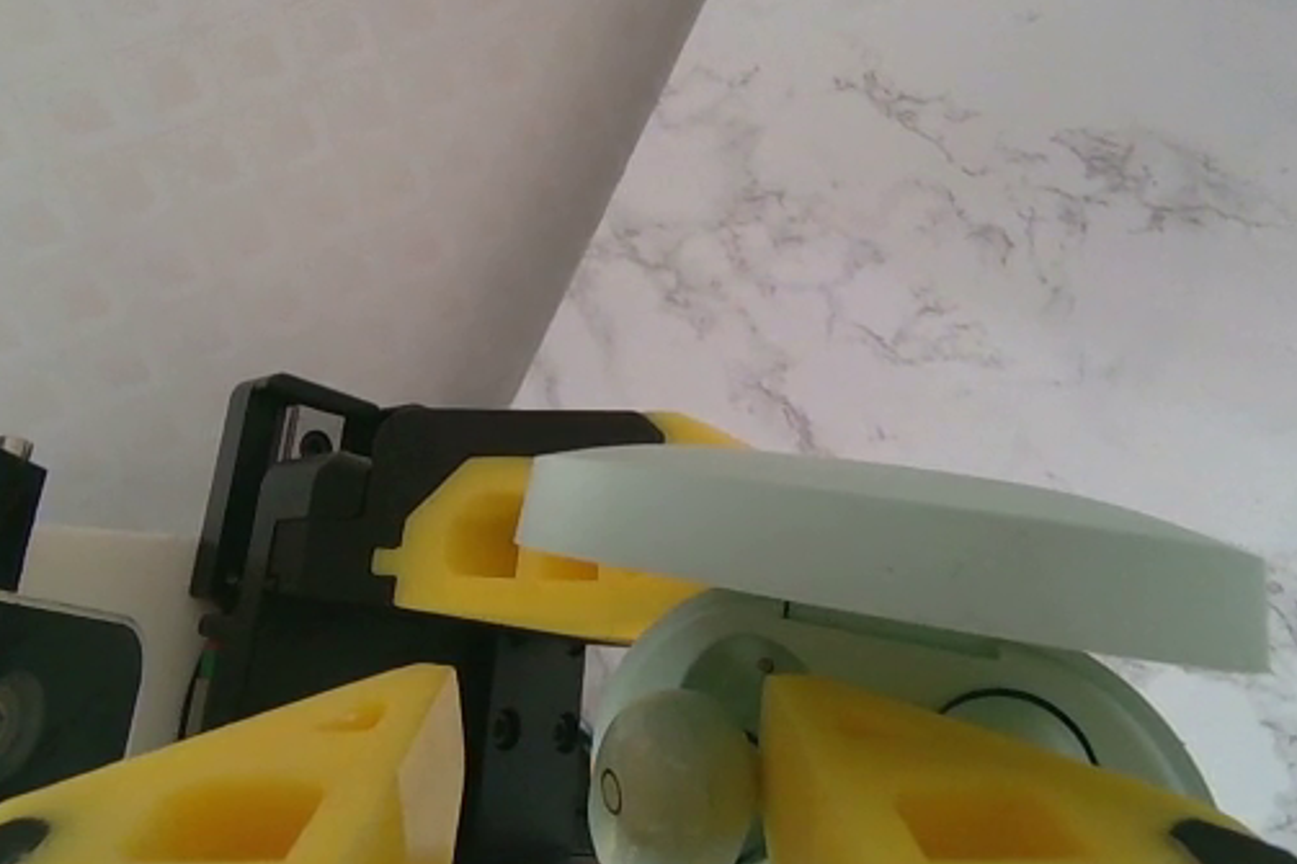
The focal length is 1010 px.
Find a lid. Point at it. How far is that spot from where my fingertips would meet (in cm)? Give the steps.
Where the fingertips would meet: pixel (621, 702), depth ≈ 9.4 cm
Lid: pixel (963, 553), depth ≈ 6.3 cm
Forward = object depth − fingertip depth = 6.3 − 9.4 = -3.1 cm
Right of the fingertips ≈ 2.1 cm
Down from the fingertips ≈ -2.1 cm
Total distance = √(forward² + right² + down²) = √((-3.1)² + 2.1² + (-2.1)²) = 4.3 cm
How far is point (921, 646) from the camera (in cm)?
9.0
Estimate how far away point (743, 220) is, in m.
0.58
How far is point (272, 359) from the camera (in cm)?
64.9
